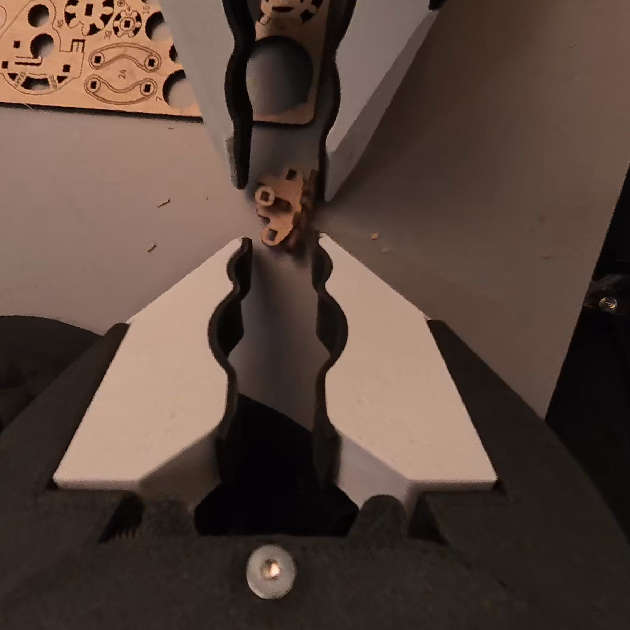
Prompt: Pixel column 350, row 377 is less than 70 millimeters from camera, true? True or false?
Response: false

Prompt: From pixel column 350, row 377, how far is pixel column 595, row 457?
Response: 263 millimeters

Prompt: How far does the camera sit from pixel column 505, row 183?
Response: 148 millimeters

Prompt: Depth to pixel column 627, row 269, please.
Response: 302 millimeters

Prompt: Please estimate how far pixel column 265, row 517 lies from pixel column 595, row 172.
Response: 161 millimeters

